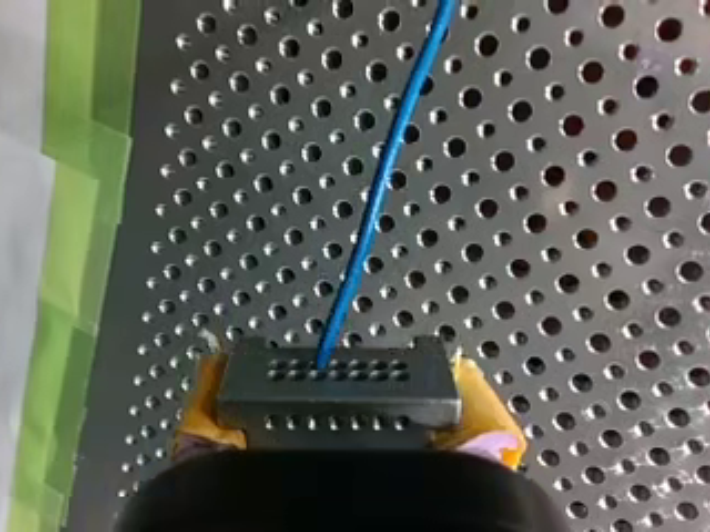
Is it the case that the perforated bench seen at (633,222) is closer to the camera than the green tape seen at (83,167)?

yes

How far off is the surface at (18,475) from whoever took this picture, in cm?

approximately 42.0 cm

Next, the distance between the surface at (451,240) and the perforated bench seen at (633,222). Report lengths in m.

approximately 0.071 m

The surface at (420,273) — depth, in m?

approximately 0.303 m

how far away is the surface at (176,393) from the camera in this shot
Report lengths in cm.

approximately 36.1 cm

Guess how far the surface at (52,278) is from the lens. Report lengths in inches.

approximately 14.4 in

